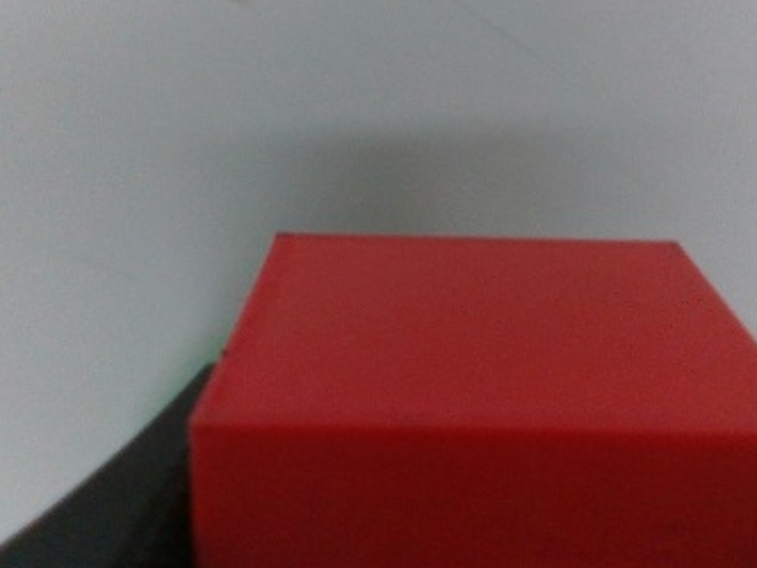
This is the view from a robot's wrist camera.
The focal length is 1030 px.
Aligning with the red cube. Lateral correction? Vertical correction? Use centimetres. Right 0.2 centimeters, up 2.4 centimeters
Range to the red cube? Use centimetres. Around 8.5 centimeters
